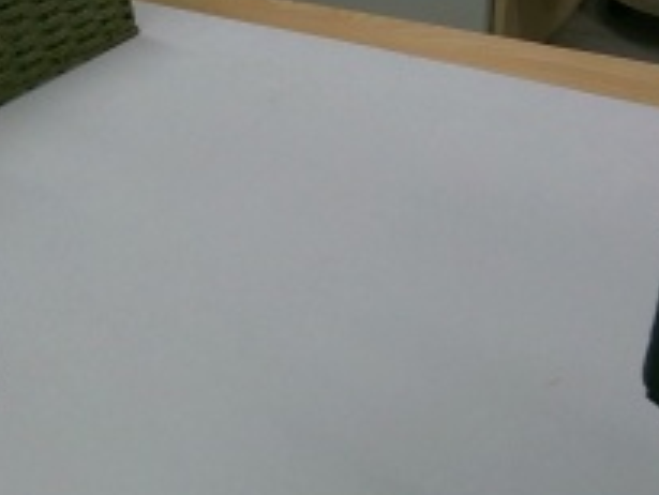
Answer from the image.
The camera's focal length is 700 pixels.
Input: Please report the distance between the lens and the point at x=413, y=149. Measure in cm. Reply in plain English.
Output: The distance from the camera to the point at x=413, y=149 is 40.3 cm.
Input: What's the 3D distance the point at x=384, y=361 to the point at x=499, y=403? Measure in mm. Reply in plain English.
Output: Measured point to point, the point at x=384, y=361 and the point at x=499, y=403 are 46 mm apart.
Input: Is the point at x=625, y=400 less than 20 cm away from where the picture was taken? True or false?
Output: False
